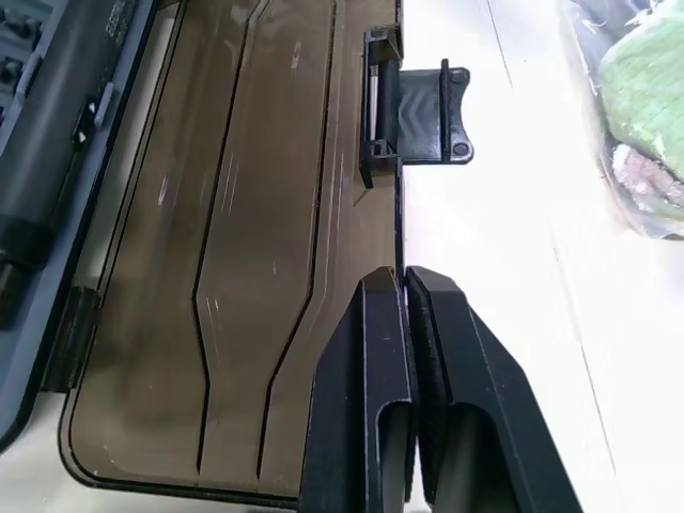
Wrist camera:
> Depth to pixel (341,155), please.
14.5 centimeters.
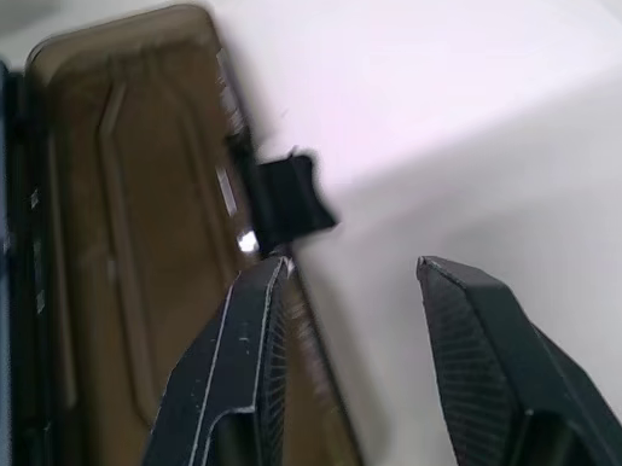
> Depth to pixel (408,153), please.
18.0 centimeters.
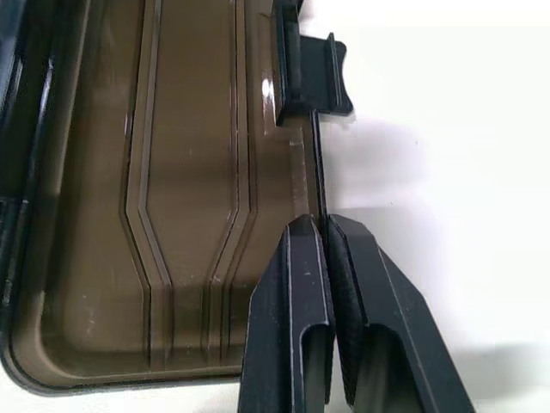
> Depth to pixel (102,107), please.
10.9 centimeters.
